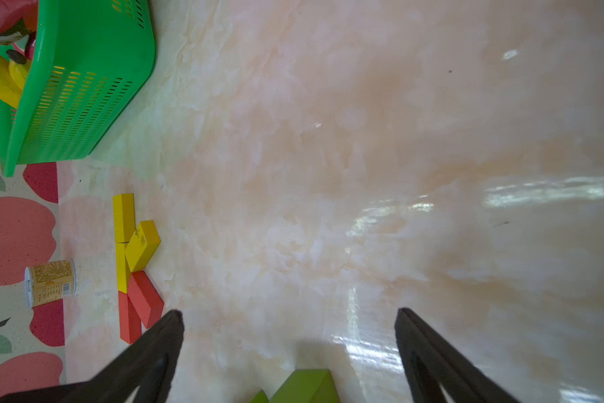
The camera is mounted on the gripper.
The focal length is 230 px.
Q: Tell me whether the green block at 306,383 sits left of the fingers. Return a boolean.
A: False
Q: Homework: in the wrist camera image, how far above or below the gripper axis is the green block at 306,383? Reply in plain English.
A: Go 2.9 inches down.
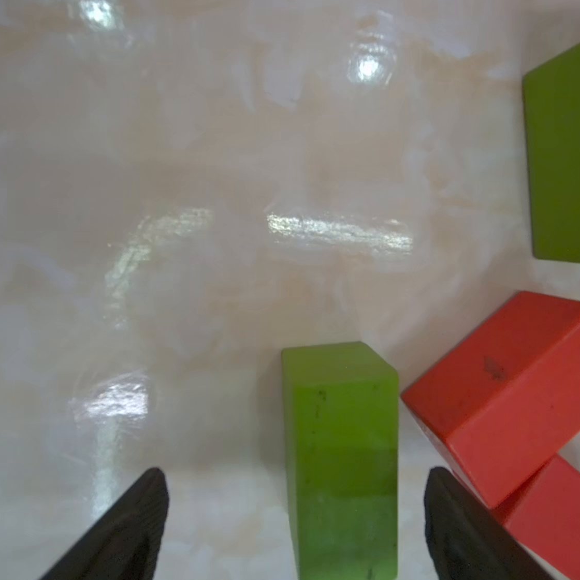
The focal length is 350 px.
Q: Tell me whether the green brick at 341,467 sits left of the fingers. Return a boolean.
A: False
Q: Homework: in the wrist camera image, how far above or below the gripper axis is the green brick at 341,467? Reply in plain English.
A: Go 0.3 inches up.
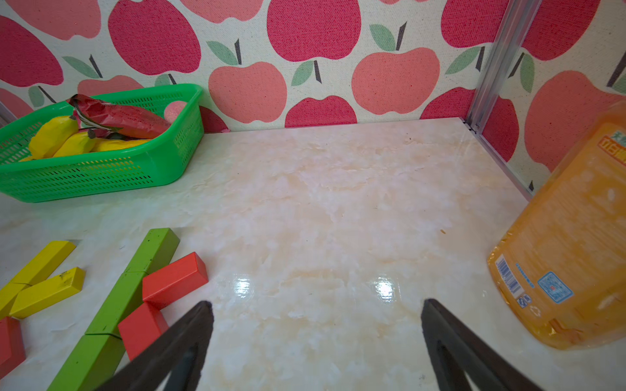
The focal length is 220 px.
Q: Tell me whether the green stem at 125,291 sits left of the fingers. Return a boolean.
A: True
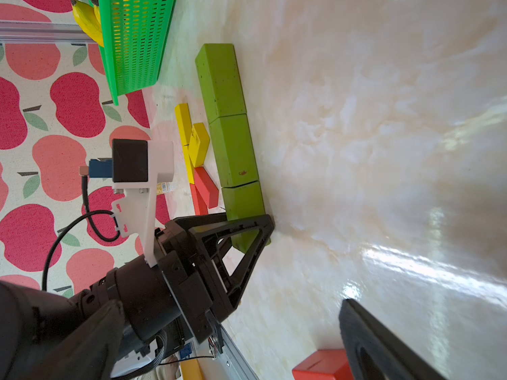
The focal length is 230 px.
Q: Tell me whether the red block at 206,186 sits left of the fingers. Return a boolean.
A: True
